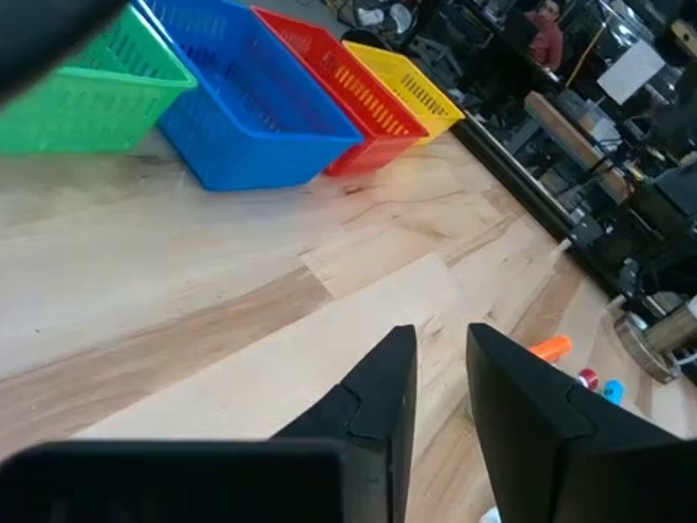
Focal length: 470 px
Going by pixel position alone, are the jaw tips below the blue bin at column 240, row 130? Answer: yes
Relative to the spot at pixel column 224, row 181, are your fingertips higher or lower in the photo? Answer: lower
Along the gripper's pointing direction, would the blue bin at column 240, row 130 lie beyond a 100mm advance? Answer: yes
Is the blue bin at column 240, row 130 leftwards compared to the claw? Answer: yes
